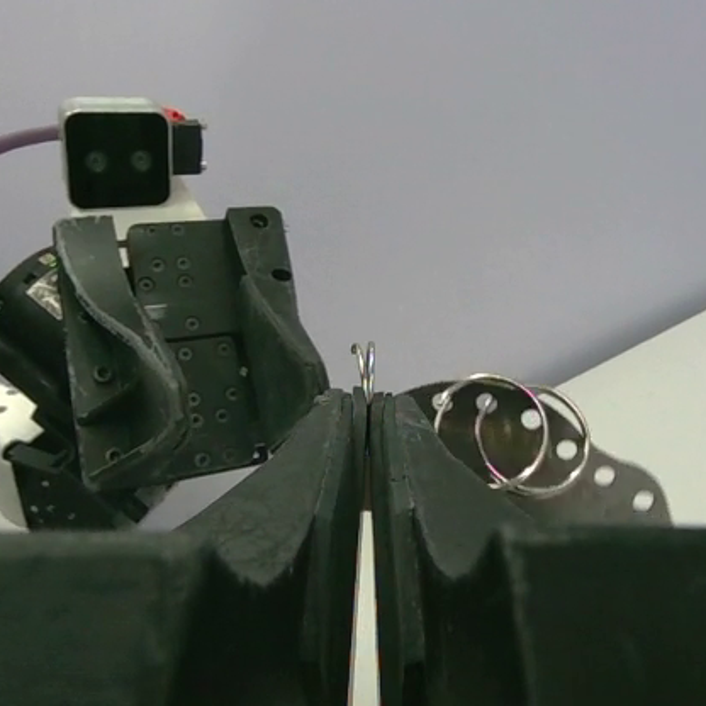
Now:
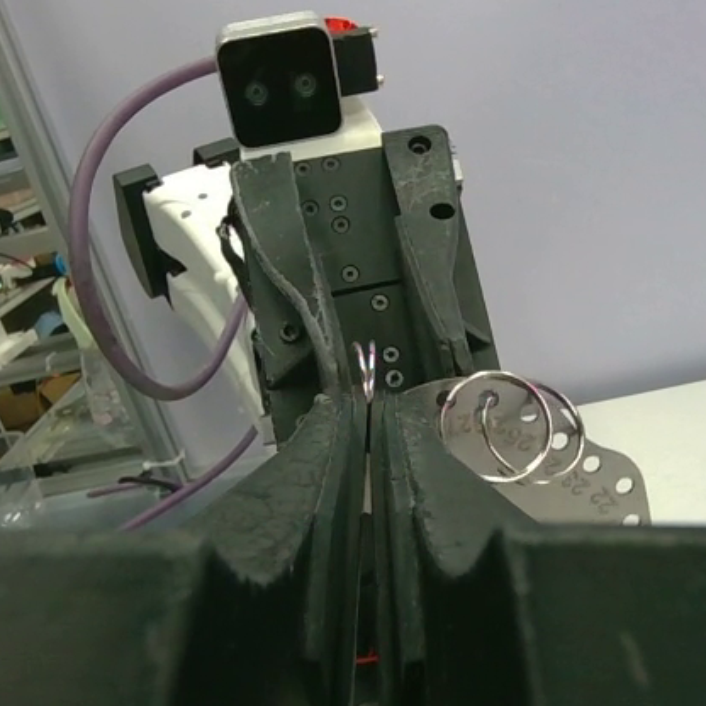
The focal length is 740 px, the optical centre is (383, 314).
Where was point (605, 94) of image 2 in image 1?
[315, 198]
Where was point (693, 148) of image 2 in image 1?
[402, 233]
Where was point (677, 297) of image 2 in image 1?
[422, 365]
